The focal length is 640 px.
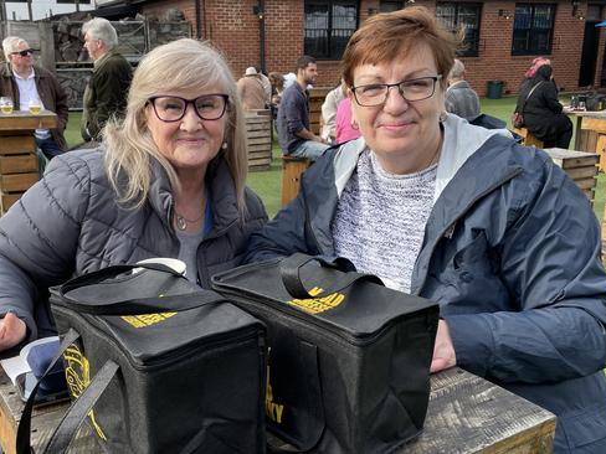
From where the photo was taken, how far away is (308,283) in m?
1.27

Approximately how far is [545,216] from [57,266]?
143cm

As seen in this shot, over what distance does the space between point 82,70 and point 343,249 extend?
16.5 metres

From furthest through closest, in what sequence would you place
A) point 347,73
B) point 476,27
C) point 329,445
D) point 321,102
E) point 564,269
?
point 476,27
point 321,102
point 347,73
point 564,269
point 329,445

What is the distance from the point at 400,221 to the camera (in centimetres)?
192

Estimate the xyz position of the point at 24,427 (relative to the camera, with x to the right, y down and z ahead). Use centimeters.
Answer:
(-51, 36, 113)

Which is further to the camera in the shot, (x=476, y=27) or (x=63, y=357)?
(x=476, y=27)

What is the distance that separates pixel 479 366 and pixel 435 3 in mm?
20614

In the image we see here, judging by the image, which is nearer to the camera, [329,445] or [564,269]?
[329,445]

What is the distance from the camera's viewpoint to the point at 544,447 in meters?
1.23

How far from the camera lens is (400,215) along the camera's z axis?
1.93 m

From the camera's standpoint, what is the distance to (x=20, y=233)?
189cm

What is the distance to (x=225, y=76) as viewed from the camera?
2049 millimetres

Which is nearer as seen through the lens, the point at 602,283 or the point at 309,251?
the point at 602,283

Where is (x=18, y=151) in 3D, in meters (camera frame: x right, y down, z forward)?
(-2.57, -0.68, 5.59)

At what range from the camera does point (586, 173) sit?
5.83 meters

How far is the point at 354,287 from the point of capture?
1.22m

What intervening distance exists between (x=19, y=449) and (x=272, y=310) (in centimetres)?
52

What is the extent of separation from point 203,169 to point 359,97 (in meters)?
0.63

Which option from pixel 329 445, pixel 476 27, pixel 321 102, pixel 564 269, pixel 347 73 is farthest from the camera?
pixel 476 27

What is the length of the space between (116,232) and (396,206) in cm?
88

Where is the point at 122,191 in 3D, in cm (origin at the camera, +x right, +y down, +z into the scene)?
(-57, -11, 198)

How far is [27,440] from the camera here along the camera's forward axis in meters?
1.14
